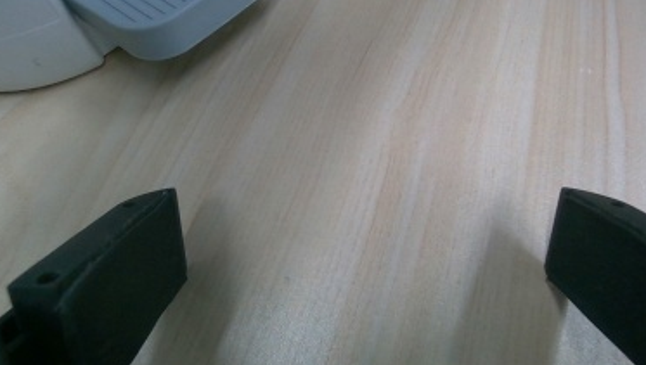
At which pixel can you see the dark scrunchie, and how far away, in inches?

dark scrunchie not visible

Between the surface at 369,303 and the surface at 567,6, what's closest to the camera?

surface at 369,303

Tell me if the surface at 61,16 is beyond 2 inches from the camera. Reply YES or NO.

YES

